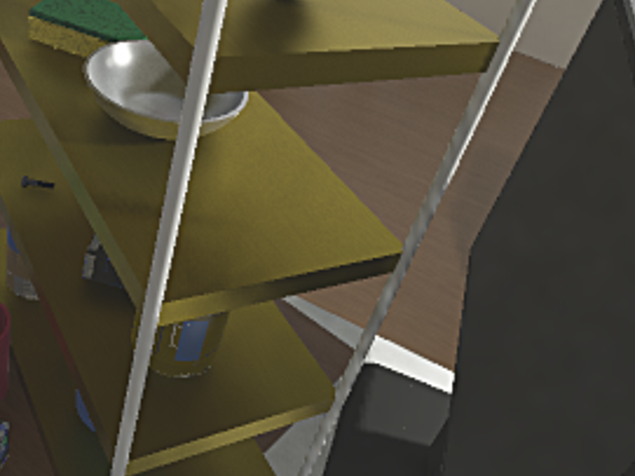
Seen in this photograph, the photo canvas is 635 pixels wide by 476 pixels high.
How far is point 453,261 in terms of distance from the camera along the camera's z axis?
2.29 metres

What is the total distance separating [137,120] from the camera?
18.68 inches

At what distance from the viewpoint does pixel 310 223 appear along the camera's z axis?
1.592 feet

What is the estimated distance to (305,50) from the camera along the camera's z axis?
33.6 centimetres

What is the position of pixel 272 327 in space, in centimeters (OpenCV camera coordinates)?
(-3.8, 7.2, 61.1)

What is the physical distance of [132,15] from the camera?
0.35 metres

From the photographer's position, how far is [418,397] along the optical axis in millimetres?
814

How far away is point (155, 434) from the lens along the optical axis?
500mm

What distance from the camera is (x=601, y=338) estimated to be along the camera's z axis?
42.5 centimetres

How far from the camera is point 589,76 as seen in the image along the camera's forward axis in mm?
671
